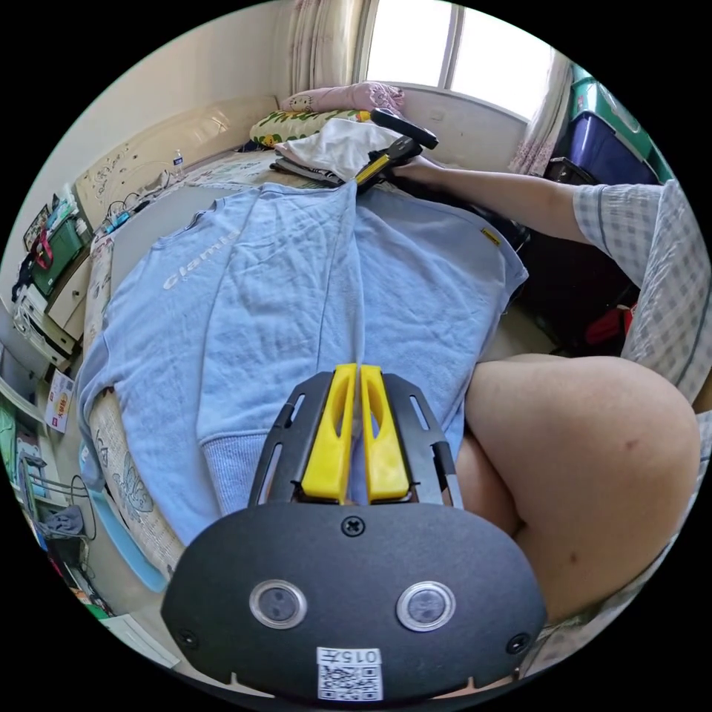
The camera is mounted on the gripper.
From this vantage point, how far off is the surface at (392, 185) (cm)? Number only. 32.8
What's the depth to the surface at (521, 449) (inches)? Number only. 4.4
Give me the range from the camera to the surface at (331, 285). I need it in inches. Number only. 9.6
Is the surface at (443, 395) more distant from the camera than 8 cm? yep
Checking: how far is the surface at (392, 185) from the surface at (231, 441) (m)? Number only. 0.496
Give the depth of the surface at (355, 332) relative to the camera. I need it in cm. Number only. 21.0
